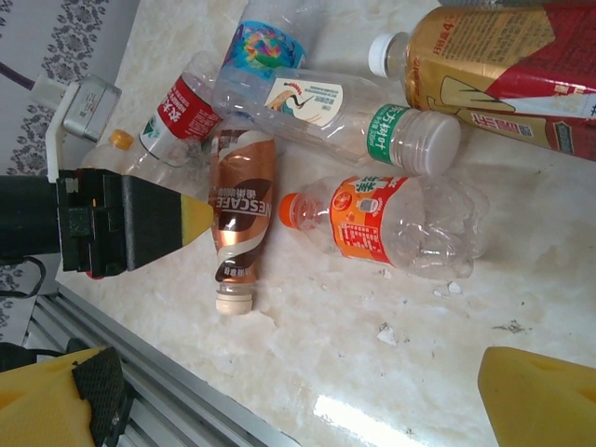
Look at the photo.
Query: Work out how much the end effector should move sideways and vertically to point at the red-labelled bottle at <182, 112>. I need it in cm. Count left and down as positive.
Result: (+12.6, -1.2)
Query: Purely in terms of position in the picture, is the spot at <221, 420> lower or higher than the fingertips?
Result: lower
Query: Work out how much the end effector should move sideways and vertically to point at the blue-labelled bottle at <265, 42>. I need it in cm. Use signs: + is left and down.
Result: (+2.8, -8.0)
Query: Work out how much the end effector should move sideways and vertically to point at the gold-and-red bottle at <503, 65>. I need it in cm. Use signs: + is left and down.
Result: (-10.4, -6.6)
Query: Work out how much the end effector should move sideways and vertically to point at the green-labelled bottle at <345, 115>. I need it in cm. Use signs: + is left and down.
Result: (-3.3, -3.2)
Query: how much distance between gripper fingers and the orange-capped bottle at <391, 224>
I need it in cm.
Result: 13.2
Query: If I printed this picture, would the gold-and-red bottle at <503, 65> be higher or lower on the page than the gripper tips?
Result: higher
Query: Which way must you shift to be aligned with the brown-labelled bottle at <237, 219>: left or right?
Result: left
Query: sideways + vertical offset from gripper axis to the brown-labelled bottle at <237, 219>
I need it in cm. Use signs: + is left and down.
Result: (+5.1, +5.7)
